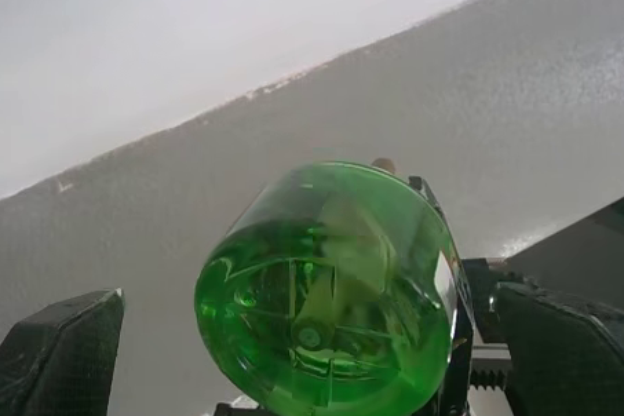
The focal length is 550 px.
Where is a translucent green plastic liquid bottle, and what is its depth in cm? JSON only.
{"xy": [325, 292], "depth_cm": 8.7}
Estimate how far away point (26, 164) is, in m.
0.531
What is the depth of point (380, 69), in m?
0.647
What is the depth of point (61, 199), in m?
0.615
